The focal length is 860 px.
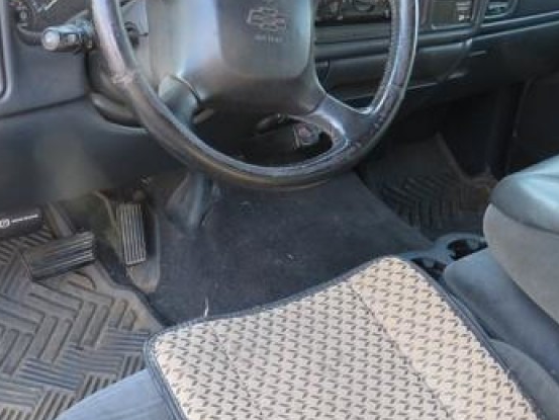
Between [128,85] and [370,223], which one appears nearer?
[128,85]

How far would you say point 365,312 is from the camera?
1.16m

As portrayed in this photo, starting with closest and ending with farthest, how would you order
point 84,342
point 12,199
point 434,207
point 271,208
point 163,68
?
point 163,68, point 12,199, point 84,342, point 271,208, point 434,207

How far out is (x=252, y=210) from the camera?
2.08 metres

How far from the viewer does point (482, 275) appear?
1278 millimetres

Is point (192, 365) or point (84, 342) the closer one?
point (192, 365)

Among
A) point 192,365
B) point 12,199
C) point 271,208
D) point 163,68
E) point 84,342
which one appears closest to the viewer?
point 192,365

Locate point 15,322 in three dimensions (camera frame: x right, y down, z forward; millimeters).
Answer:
(-547, 233, 1753)

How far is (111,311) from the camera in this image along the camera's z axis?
6.03 ft

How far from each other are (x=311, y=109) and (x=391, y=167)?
1.28 metres

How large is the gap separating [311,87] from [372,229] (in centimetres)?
96

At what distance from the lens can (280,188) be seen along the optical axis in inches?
46.9

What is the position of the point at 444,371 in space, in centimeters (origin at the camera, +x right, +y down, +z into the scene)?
(20, 20, 106)

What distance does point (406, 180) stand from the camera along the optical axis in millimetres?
2576

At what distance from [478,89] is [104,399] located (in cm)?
168

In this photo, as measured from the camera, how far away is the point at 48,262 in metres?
1.83

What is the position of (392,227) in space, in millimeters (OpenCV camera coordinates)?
(290, 44, 2246)

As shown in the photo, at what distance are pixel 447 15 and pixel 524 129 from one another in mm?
866

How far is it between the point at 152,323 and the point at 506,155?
54.4 inches

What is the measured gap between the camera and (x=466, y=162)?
8.82ft

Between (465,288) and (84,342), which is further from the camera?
(84,342)

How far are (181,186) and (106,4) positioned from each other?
95 cm

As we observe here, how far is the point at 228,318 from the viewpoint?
1126 mm
